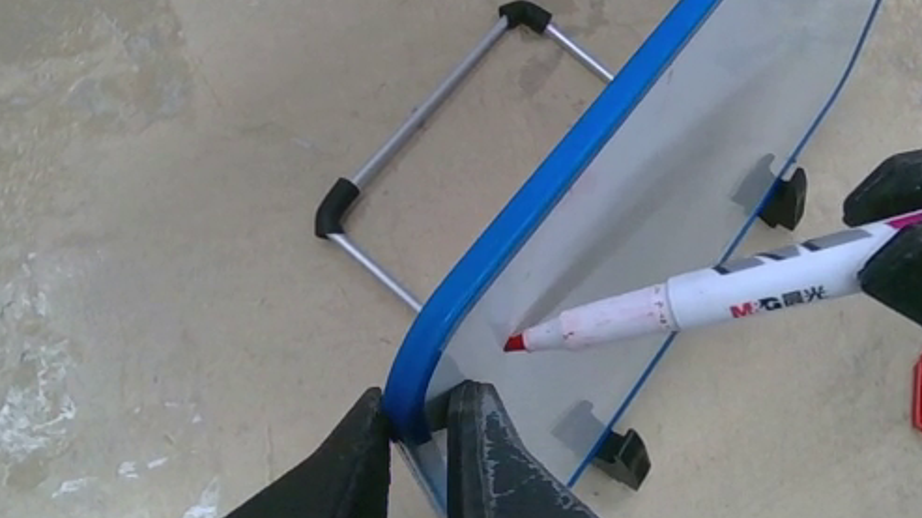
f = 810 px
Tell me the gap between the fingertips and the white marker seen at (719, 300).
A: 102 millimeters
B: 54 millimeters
B
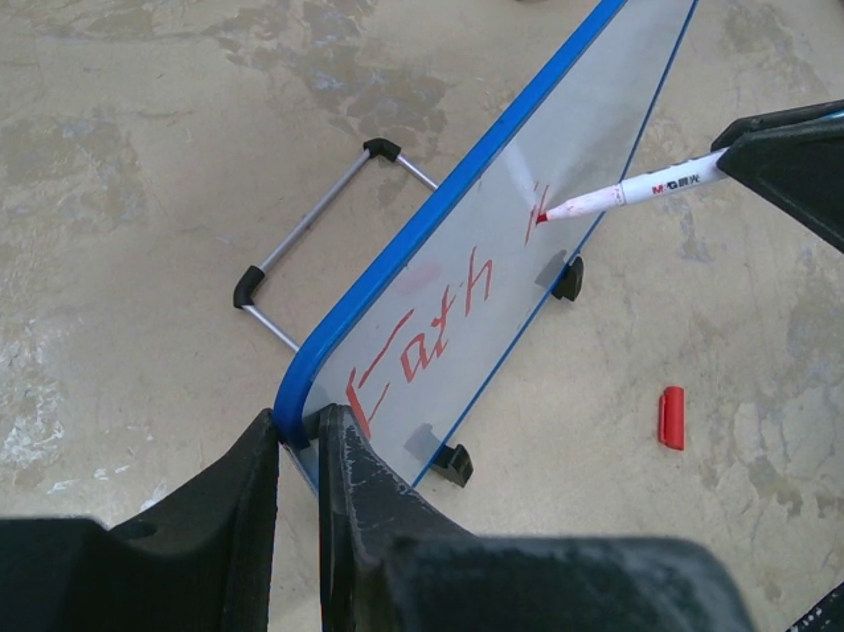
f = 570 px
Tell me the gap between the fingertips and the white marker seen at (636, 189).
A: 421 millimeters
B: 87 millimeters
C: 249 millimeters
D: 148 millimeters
D
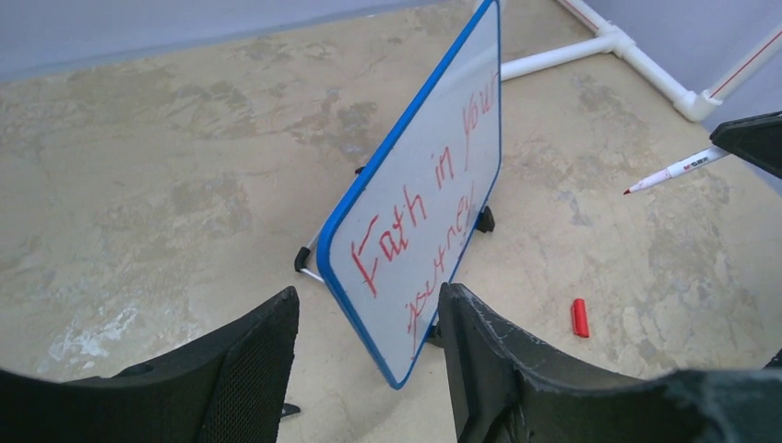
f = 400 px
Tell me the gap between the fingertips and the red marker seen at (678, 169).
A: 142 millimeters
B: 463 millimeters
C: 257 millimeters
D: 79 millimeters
C
